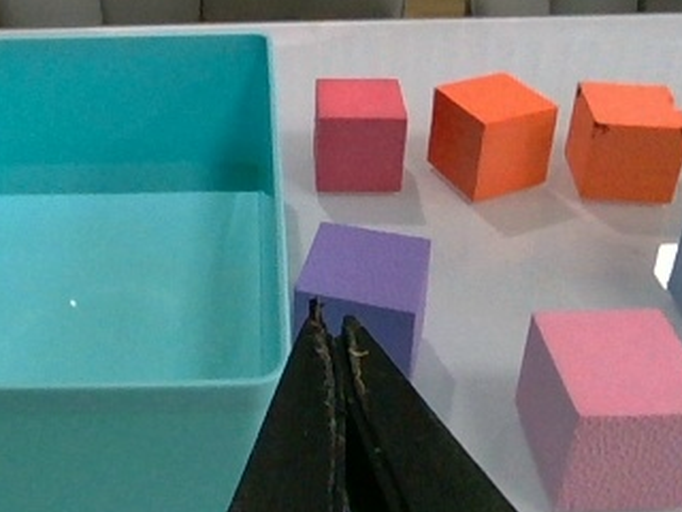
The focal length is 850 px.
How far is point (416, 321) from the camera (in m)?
0.401
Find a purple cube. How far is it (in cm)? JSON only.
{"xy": [367, 272], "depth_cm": 41.3}
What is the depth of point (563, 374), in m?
0.352
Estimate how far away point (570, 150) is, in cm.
60.5
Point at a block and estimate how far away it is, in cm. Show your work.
Location: (619, 410)
Endpoints: (619, 310), (619, 510)
Size in pixels = 510 − 310 = 200 px
Real size ≈ 8.5 cm
Distance from the camera = focal length × real size / size in pixels = 850 × 8.5 / 200 = 36.1 cm
